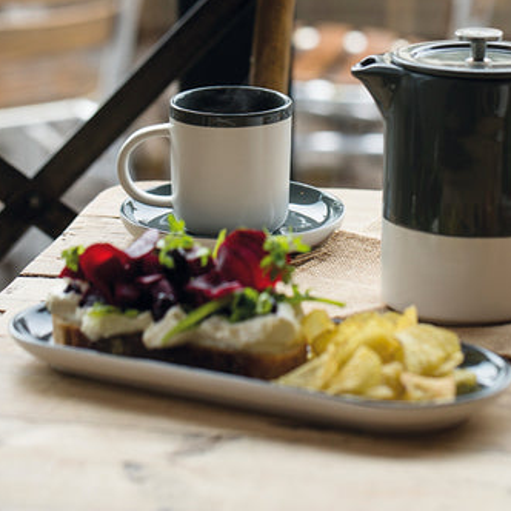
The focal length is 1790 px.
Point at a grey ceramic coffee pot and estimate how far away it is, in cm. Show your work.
Location: (474, 173)
Endpoints: (468, 320), (484, 28)
Apparent size = sqrt((484 - 468)**2 + (320 - 28)**2) = 292 px
Actual size ~ 18.0 cm
Depth = focal length * actual size / apparent size = 1790 * 18.0 / 292 = 110.3 cm
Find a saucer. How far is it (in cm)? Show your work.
Location: (299, 222)
Endpoints: (120, 216), (344, 214)
Apparent size = sqrt((344 - 120)**2 + (216 - 214)**2) = 224 px
Actual size ~ 15.9 cm
Depth = focal length * actual size / apparent size = 1790 * 15.9 / 224 = 127.1 cm
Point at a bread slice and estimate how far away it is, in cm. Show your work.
Location: (185, 354)
Endpoints: (56, 336), (305, 360)
Apparent size = sqrt((305 - 56)**2 + (360 - 336)**2) = 250 px
Actual size ~ 14.3 cm
Depth = focal length * actual size / apparent size = 1790 * 14.3 / 250 = 102.4 cm
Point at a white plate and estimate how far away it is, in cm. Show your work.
Location: (263, 393)
Endpoints: (14, 337), (494, 397)
Apparent size = sqrt((494 - 14)**2 + (397 - 337)**2) = 484 px
Actual size ~ 27.1 cm
Depth = focal length * actual size / apparent size = 1790 * 27.1 / 484 = 100.2 cm
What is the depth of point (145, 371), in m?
1.016
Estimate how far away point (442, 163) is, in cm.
109.5
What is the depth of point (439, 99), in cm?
108.5
